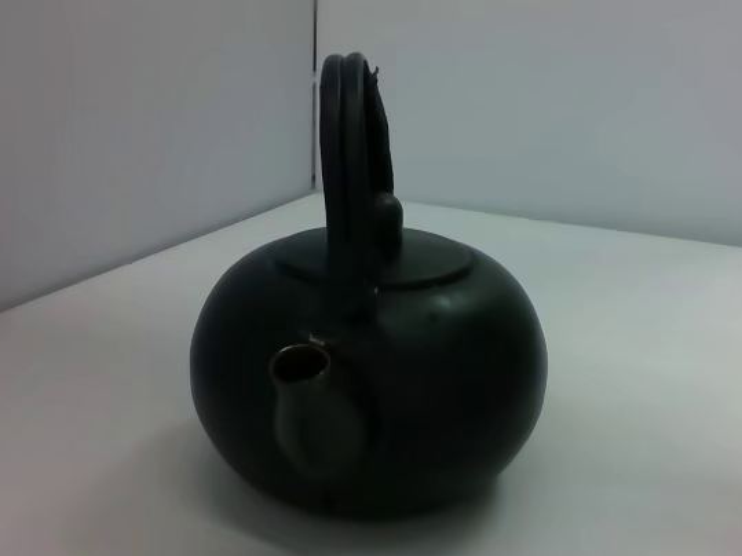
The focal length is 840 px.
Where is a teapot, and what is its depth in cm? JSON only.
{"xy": [371, 351], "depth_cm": 26.1}
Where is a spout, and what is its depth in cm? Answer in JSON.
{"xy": [321, 432], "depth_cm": 23.2}
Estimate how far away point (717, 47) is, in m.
0.634
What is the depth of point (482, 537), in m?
0.296
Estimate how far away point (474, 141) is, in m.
0.731
